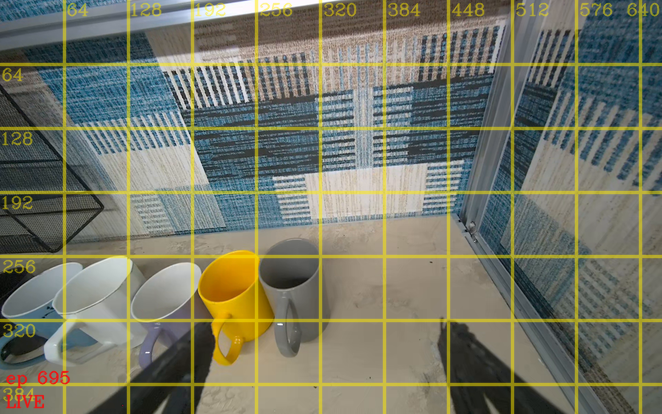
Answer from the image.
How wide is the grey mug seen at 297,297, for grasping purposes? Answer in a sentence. Edge to edge, the grey mug seen at 297,297 spans 69 mm.
